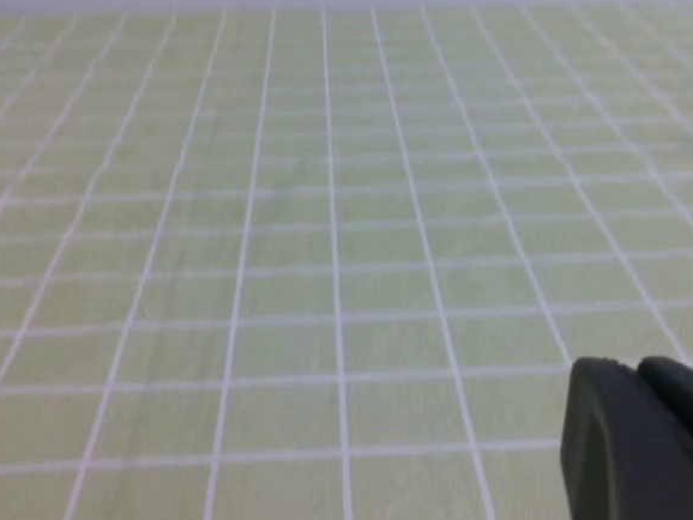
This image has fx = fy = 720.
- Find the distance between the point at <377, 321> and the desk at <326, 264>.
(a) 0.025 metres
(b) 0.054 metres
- (b) 0.054 metres
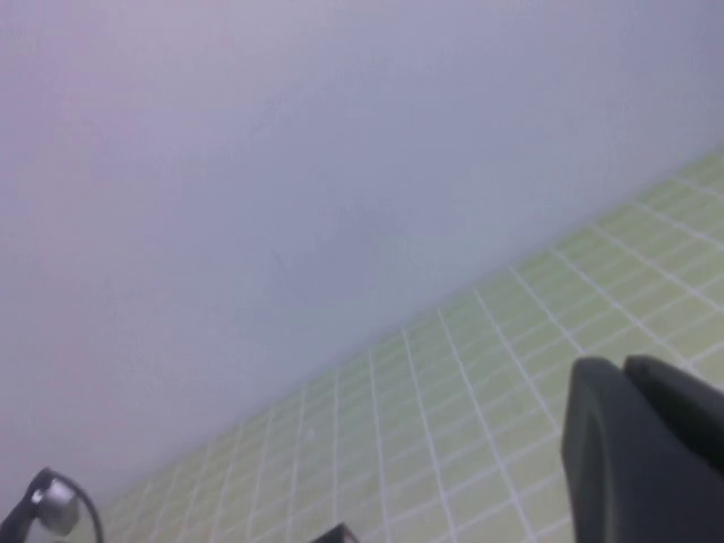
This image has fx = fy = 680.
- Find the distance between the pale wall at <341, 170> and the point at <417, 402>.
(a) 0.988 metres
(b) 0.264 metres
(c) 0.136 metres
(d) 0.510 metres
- (b) 0.264 metres
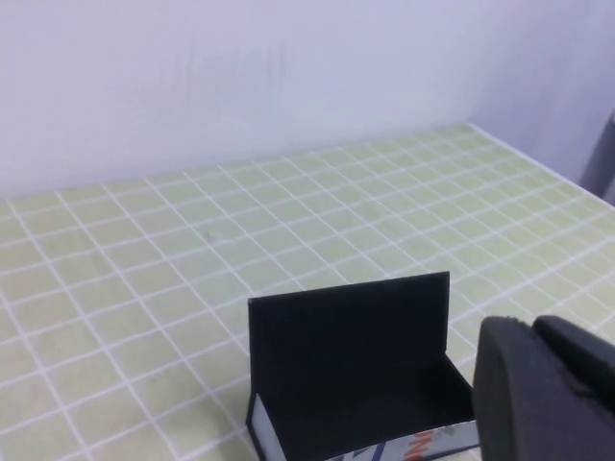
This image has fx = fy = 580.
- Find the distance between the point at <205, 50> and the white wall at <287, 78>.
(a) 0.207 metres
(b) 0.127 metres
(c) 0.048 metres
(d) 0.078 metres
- (b) 0.127 metres
